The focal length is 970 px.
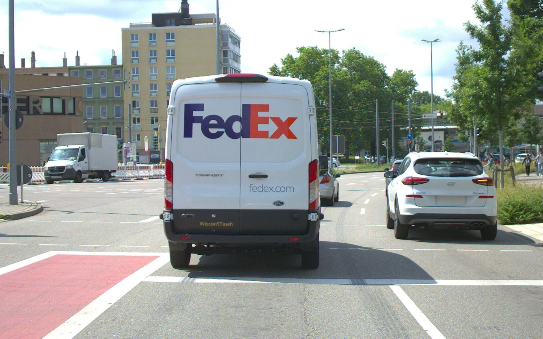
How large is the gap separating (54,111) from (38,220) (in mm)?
50277

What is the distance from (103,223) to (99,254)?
701 centimetres

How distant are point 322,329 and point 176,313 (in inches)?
61.3

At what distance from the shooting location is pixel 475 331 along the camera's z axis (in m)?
8.37

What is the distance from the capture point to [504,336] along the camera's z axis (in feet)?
27.0

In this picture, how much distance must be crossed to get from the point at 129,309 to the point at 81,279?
2471 mm

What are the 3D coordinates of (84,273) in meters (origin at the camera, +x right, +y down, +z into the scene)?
(-2.35, 1.35, 12.30)

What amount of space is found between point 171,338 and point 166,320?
3.57 ft

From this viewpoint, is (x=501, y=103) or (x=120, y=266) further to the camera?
(x=501, y=103)

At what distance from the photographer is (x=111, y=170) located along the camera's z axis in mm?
61659

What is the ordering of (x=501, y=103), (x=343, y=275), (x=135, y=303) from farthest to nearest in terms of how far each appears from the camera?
1. (x=501, y=103)
2. (x=343, y=275)
3. (x=135, y=303)

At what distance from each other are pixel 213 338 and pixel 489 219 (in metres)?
10.0

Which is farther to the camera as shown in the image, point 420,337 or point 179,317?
point 179,317

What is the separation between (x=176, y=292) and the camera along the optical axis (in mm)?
10771

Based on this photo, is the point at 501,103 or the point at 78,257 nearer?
the point at 78,257

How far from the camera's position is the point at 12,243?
16.4 m

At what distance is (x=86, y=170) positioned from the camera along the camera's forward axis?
56942mm

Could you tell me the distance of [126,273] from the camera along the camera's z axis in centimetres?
1237

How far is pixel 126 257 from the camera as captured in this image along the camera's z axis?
14.4 meters

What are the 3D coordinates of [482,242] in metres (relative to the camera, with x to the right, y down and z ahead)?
(3.83, 1.37, 17.41)

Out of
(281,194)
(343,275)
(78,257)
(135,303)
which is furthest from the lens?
(78,257)

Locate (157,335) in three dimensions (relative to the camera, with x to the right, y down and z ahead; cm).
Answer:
(-95, 143, 821)

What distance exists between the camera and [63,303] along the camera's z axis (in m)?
10.0
